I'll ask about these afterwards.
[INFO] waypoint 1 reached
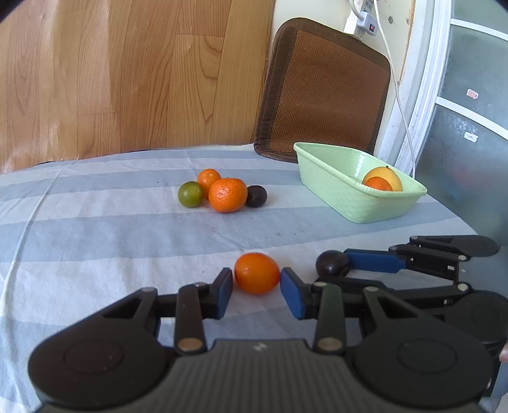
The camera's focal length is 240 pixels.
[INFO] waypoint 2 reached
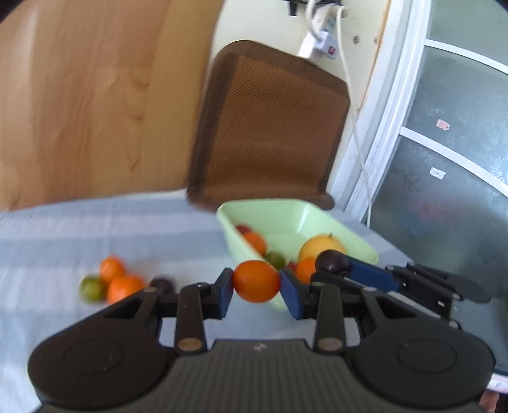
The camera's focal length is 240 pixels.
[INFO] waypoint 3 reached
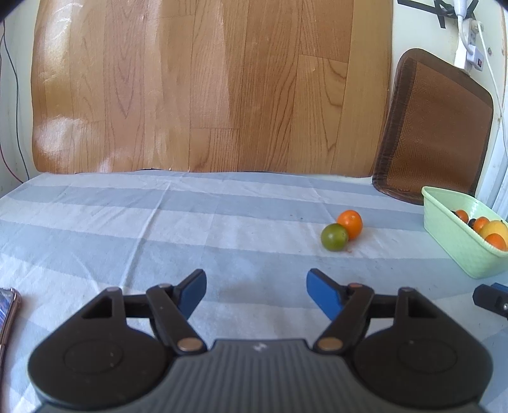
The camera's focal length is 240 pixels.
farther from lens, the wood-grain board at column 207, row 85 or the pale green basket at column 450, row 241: wood-grain board
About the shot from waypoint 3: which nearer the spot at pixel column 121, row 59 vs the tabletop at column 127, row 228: tabletop at column 127, row 228
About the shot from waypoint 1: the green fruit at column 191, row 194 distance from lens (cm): 22.9
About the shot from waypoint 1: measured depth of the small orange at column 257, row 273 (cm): 14.6
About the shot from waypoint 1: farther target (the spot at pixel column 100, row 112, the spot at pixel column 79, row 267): spot at pixel column 100, row 112
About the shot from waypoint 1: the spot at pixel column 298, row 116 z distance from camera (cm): 47.7
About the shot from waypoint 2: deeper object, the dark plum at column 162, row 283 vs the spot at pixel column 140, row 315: dark plum at column 162, row 283
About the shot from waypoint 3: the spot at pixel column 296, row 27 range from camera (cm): 29.5
